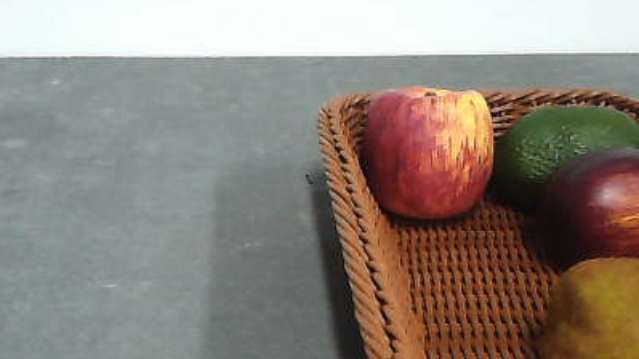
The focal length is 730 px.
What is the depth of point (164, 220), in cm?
43.0
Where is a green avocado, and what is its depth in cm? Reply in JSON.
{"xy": [566, 145], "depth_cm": 38.1}
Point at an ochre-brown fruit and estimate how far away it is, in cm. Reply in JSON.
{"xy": [620, 345], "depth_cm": 24.6}
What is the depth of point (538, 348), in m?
0.281
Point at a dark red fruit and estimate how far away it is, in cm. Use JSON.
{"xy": [617, 205], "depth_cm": 32.9}
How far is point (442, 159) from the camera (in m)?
0.368
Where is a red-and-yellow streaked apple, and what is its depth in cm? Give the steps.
Position in the image: (428, 151)
Opposite edges: (428, 88), (428, 218)
Span in the image = 218 - 88 = 130 px
True span ≈ 6.7 cm
Depth = focal length · true span / span in the image = 730 · 6.7 / 130 = 37.6 cm
